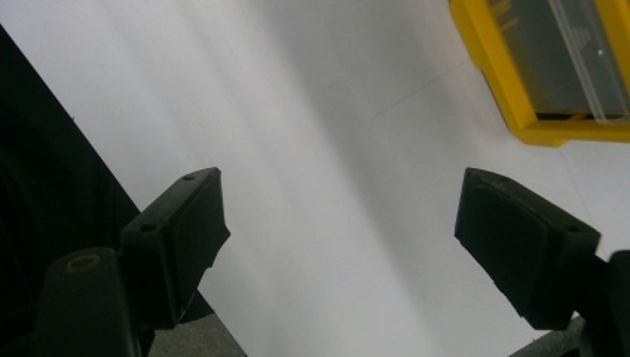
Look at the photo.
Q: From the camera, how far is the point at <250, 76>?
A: Roughly 0.263 meters
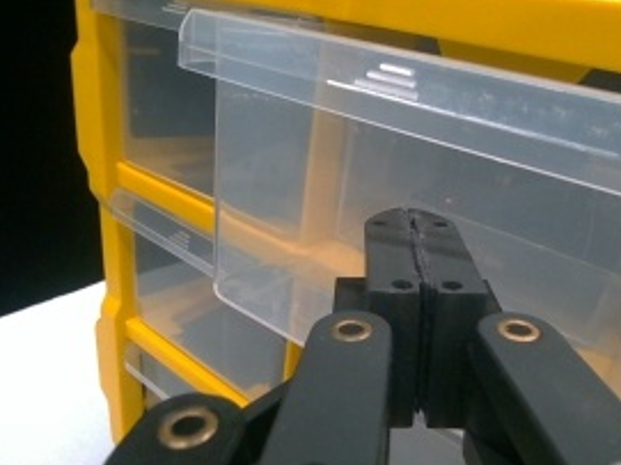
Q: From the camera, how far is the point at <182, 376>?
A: Roughly 0.274 meters
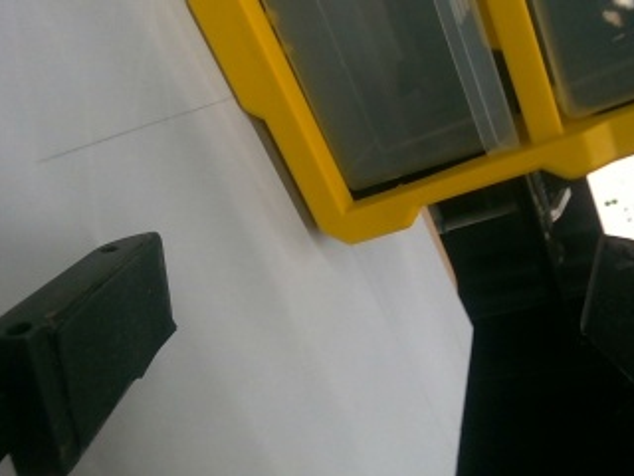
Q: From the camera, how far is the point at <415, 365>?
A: Roughly 0.285 meters
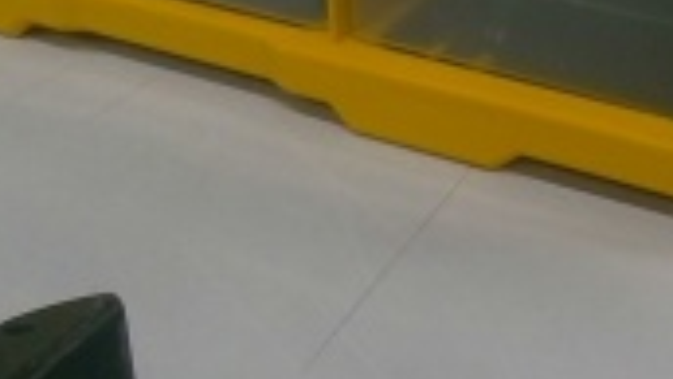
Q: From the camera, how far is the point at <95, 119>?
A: Roughly 0.294 meters
